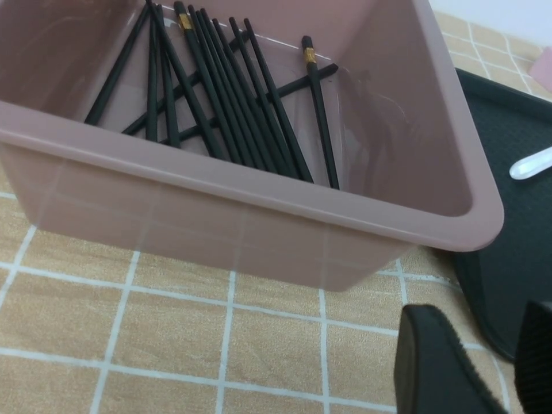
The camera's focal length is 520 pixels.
distance from camera to point (518,53) (inches): 22.3
far object point (39,210) vs point (503,73): point (503,73)
point (39,210) → point (503,73) length (inches): 18.1
farther from lens, point (289,149) or point (241,398): point (289,149)
point (48,345) distance from lens (inches): 8.4
point (311,232) depth value (inches): 8.2
range point (241,398) to point (48,345) (inches): 3.3
